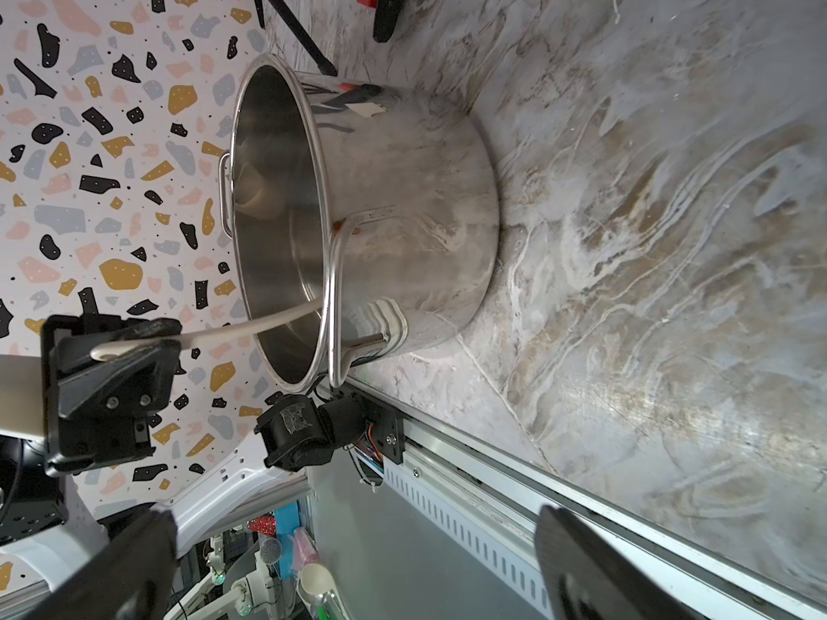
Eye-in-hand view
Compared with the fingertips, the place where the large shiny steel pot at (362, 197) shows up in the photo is higher.
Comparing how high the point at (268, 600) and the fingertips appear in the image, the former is lower.
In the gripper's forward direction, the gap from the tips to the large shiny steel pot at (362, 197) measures 18.8 cm.
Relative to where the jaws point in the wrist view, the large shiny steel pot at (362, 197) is 3.7 cm up.
